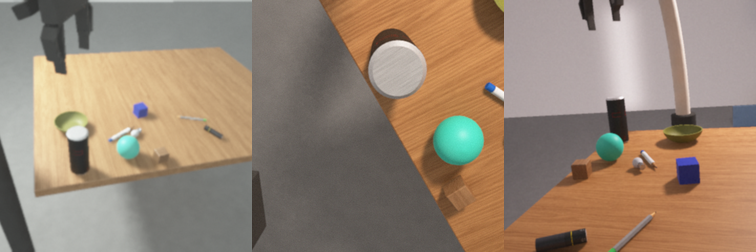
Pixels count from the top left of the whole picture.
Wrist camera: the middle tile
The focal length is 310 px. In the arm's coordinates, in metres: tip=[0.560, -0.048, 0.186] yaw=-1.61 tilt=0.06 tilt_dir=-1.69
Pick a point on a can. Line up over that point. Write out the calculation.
Can: at (396, 65)
Where the gripper would land: (392, 76)
Offset right in the image ≈ 0.003 m
Offset up in the image ≈ 0.010 m
Image right, in the arm's axes = (cos(yaw), sin(yaw)) = (cos(-1.61), sin(-1.61)) = (-0.039, -0.999)
Image up, in the arm's axes = (-sin(yaw), cos(yaw)) = (0.999, -0.039)
Move = offset right * image right + offset up * image up = 0.003 * (-0.039, -0.999) + 0.010 * (0.999, -0.039) = (0.010, -0.003) m
Goal = tip + move = (0.560, -0.048) + (0.010, -0.003) = (0.570, -0.051) m
Length of the move = sqrt(0.010^2 + (-0.003)^2) = 0.010 m
Lined up already (within 0.02 m)? 0.010 < 0.02, so yes
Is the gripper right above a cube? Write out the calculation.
Cube: at (459, 193)
Where the gripper would land: (392, 76)
Offset right in the image ≈ 0.113 m
Offset up in the image ≈ -0.191 m
Image right, in the arm's axes = (cos(yaw), sin(yaw)) = (cos(-1.61), sin(-1.61)) = (-0.039, -0.999)
Image up, in the arm's axes = (-sin(yaw), cos(yaw)) = (0.999, -0.039)
Move = offset right * image right + offset up * image up = 0.113 * (-0.039, -0.999) + (-0.191) * (0.999, -0.039) = (-0.195, -0.105) m
Goal = tip + move = (0.560, -0.048) + (-0.195, -0.105) = (0.365, -0.153) m
Length of the move = sqrt((-0.195)^2 + (-0.105)^2) = 0.221 m
Lined up (within 0.02 m)? 0.221 >= 0.02, so no
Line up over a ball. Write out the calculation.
Ball: at (458, 140)
Where the gripper would land: (392, 76)
Offset right in the image ≈ 0.091 m
Offset up in the image ≈ -0.093 m
Image right, in the arm's axes = (cos(yaw), sin(yaw)) = (cos(-1.61), sin(-1.61)) = (-0.039, -0.999)
Image up, in the arm's axes = (-sin(yaw), cos(yaw)) = (0.999, -0.039)
Move = offset right * image right + offset up * image up = 0.091 * (-0.039, -0.999) + (-0.093) * (0.999, -0.039) = (-0.096, -0.087) m
Goal = tip + move = (0.560, -0.048) + (-0.096, -0.087) = (0.464, -0.135) m
Length of the move = sqrt((-0.096)^2 + (-0.087)^2) = 0.130 m
Lined up already (within 0.02 m)? 0.130 >= 0.02, so no
